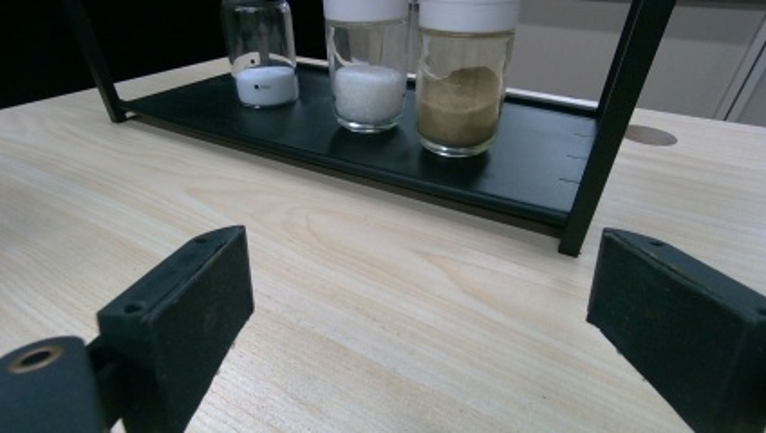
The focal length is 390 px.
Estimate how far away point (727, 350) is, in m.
0.063
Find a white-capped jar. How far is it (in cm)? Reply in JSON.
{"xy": [365, 22], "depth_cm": 25.8}
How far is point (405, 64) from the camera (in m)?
0.293
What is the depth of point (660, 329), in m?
0.077
